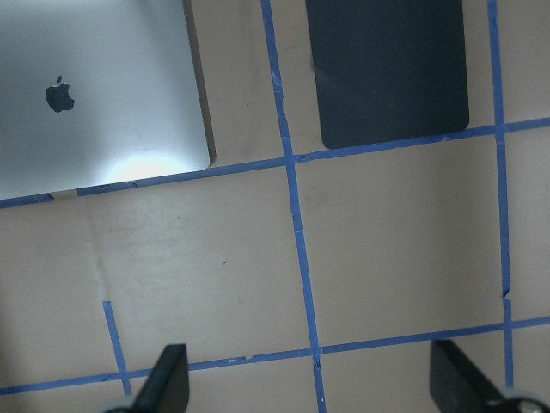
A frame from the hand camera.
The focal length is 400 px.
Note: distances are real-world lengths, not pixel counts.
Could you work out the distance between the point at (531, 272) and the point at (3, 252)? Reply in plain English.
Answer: roughly 25.0 inches
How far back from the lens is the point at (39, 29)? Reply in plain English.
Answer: It's 16.7 inches away.
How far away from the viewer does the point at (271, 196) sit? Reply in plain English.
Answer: About 18.2 inches.
